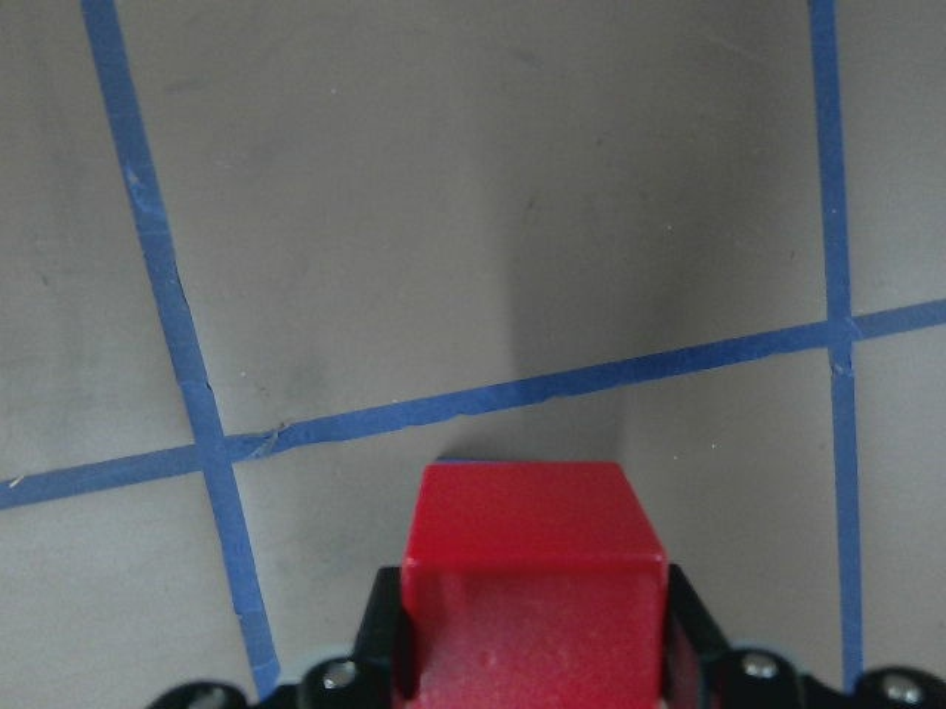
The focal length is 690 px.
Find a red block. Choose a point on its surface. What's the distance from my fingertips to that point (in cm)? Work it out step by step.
Where the fingertips would meet: pixel (526, 601), depth ≈ 16.0 cm
Red block: pixel (534, 572), depth ≈ 12.9 cm
Forward = object depth - fingertip depth = 12.9 - 16.0 = -3.1 cm
Right of the fingertips ≈ -0.1 cm
Down from the fingertips ≈ -1.7 cm
Straight-line distance = sqrt(forward^2 + right^2 + down^2) = sqrt((-3.1)^2 + (-0.1)^2 + (-1.7)^2) = 3.5 cm
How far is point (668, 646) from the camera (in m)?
0.14
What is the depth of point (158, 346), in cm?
22.9
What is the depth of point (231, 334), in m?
0.23
